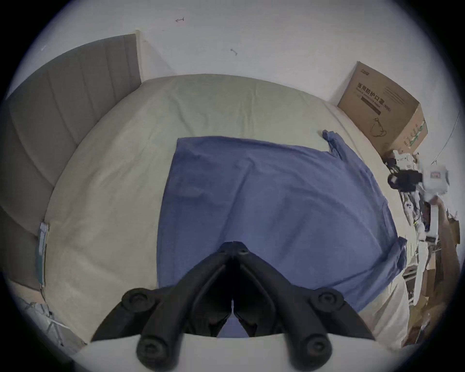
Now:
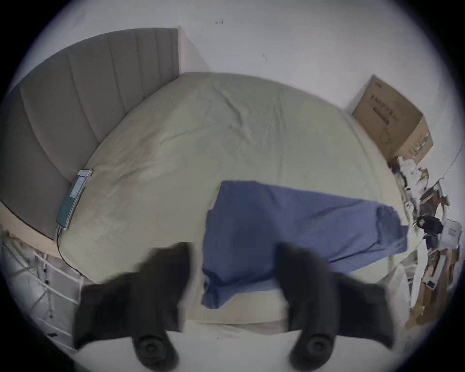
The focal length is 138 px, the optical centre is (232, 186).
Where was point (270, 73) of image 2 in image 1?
[241, 69]
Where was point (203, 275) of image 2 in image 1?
hidden
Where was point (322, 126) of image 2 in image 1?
[306, 127]
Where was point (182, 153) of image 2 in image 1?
[114, 205]
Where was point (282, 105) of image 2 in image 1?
[253, 106]
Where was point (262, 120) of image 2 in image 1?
[221, 133]
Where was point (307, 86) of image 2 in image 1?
[285, 79]
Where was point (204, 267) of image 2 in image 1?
hidden
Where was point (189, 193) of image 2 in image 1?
[122, 264]
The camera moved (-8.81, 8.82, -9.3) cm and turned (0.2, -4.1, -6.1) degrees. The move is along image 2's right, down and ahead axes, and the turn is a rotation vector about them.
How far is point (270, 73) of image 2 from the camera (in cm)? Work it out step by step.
Same point in image 1: (241, 69)
Lens distortion: too large to triangulate
Depth ≈ 74.8 cm
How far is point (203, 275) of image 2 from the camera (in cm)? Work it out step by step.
Same point in image 1: hidden, so can't triangulate
Depth ≈ 17.4 cm
